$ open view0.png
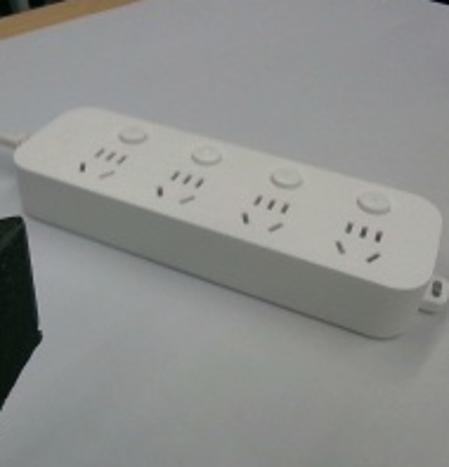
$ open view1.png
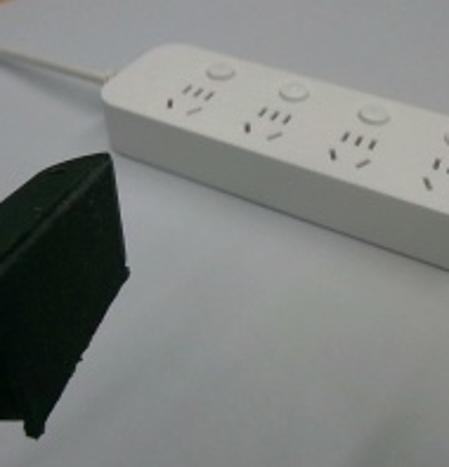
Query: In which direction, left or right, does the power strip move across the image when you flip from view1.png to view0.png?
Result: left
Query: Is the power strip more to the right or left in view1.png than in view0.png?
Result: right
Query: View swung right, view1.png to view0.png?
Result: yes
